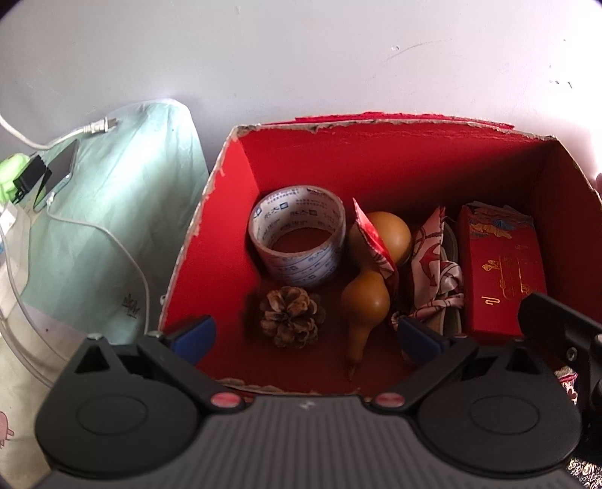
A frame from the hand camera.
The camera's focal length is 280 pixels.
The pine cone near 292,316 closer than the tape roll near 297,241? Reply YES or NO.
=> YES
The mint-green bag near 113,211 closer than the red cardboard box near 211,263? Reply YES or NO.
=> NO
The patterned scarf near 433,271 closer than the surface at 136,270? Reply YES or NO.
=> YES
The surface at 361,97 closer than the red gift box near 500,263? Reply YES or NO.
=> NO
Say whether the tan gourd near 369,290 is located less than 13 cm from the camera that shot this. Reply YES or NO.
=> NO
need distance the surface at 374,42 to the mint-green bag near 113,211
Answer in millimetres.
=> 330 mm
